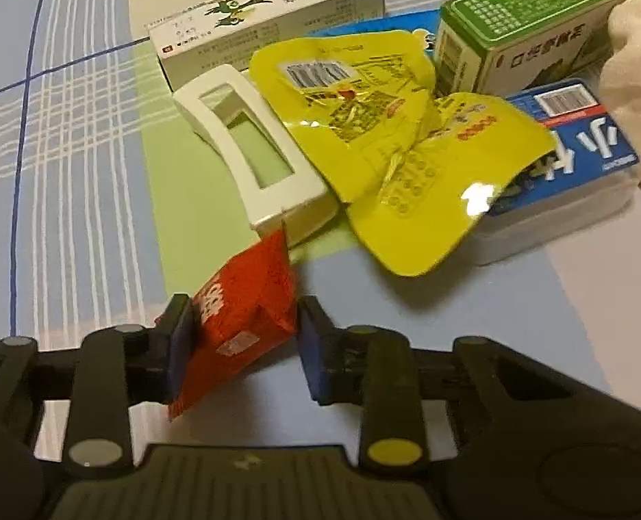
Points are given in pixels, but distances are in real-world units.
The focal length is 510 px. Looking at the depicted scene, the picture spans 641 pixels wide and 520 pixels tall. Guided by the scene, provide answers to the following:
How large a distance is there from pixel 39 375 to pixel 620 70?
0.212 m

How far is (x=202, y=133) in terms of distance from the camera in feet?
0.664

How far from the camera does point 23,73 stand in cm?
25.4

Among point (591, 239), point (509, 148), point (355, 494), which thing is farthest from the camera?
point (591, 239)

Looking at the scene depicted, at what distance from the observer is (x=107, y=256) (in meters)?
0.199

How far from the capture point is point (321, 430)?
0.166 m

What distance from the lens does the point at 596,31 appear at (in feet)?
0.629

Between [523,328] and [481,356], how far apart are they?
93 mm

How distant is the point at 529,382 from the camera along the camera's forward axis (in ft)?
0.284

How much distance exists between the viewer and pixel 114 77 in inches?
9.64

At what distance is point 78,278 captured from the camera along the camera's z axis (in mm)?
195

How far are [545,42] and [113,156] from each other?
196mm

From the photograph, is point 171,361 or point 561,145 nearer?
point 171,361

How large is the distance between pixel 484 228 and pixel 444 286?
29mm

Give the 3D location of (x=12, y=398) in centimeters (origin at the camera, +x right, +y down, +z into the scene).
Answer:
(-4.8, 2.4, 7.0)

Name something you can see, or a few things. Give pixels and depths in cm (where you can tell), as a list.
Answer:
- small red packet (242, 321): 13.3 cm
- long white box (266, 20): 22.2 cm
- blue-and-white pack (574, 154): 16.5 cm
- green box (533, 22): 16.5 cm
- white clip (252, 154)
- crinkly yellow bag (396, 139): 16.2 cm

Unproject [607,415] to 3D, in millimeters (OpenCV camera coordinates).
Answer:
(45, 26, 69)

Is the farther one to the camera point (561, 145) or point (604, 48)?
point (604, 48)
